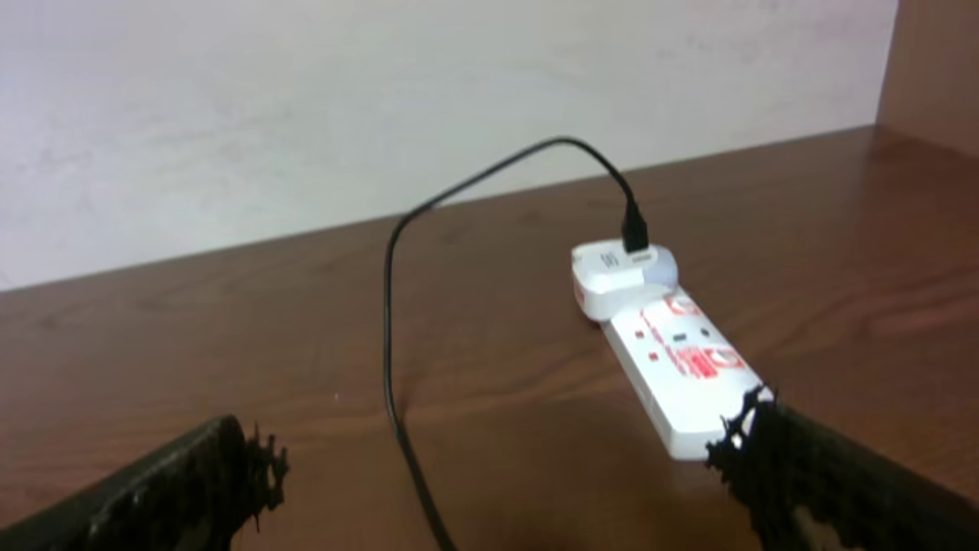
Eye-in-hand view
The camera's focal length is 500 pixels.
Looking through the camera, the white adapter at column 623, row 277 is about 335 mm away.
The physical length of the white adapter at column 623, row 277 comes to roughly 71 mm.
